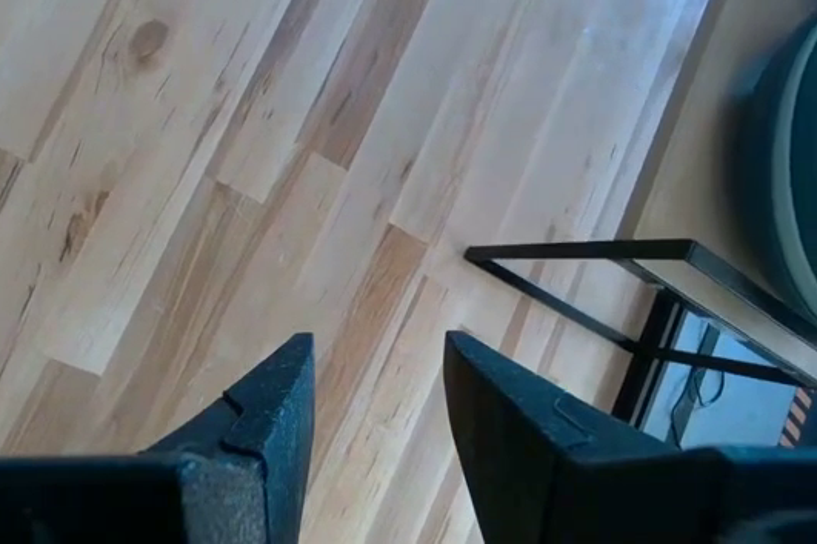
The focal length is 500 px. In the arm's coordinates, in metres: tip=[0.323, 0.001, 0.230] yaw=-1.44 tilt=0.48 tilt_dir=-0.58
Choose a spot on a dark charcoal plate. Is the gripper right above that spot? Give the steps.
Dark charcoal plate: at (777, 166)
Where the gripper would land: (237, 294)
Gap right in the image ≈ 0.230 m
Gap up in the image ≈ 0.068 m
Image right, in the arm's axes = (cos(yaw), sin(yaw)) = (cos(-1.44), sin(-1.44)) = (0.130, -0.991)
Image up, in the arm's axes = (-sin(yaw), cos(yaw)) = (0.991, 0.130)
Move = gap right · image right + gap up · image up = 0.230 · (0.130, -0.991) + 0.068 · (0.991, 0.130) = (0.097, -0.219) m
Target = tip + move = (0.323, 0.001) + (0.097, -0.219) = (0.420, -0.218) m
Length of the move = √(0.097² + (-0.219)²) = 0.240 m
Lined up (within 0.02 m)? 0.240 ≥ 0.02, so no
